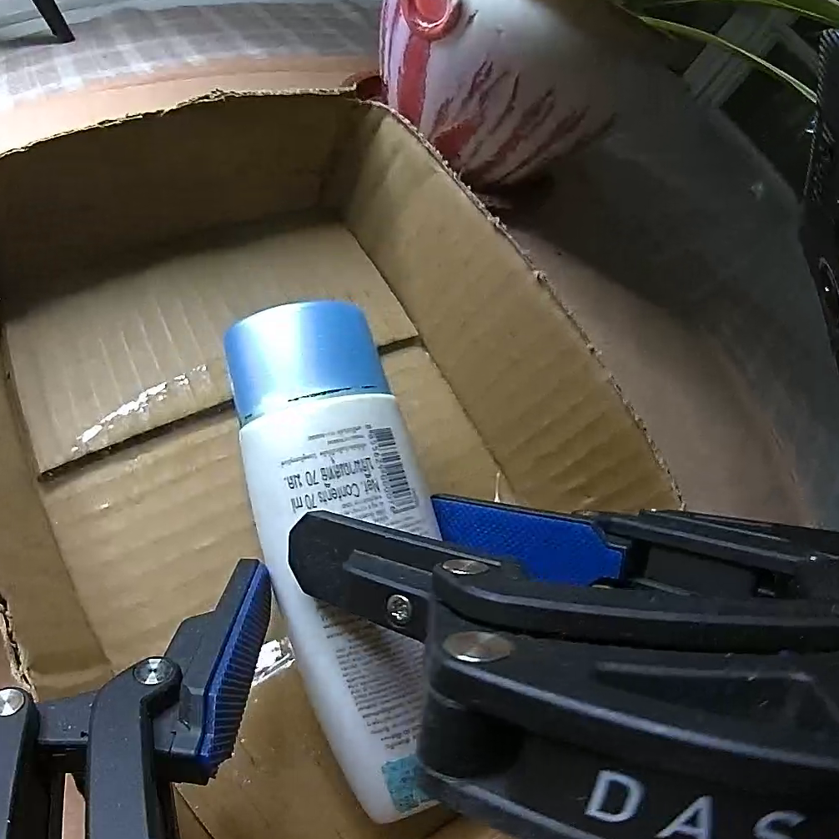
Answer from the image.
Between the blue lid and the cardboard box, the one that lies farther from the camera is the cardboard box.
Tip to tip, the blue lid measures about 41 mm.
